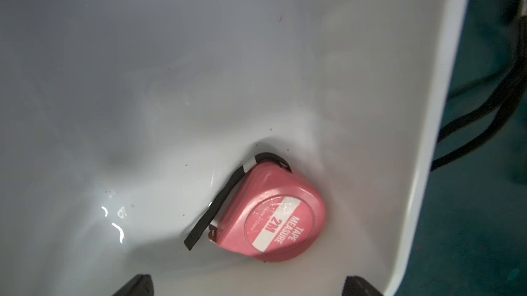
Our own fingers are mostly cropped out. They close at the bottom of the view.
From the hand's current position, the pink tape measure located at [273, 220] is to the right.
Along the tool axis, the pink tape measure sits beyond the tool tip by 3.5 centimetres.
